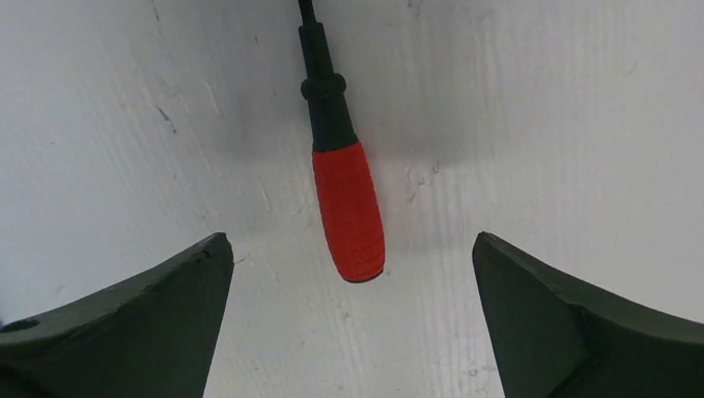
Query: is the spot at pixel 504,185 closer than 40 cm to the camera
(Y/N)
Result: Y
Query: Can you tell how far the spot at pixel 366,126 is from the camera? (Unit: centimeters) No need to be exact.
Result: 17 cm
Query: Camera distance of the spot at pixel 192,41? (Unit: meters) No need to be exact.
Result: 0.16 m
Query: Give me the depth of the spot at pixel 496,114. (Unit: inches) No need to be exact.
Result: 7 in
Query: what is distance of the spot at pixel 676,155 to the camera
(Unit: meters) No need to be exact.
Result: 0.18 m
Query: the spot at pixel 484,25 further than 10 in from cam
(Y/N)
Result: N
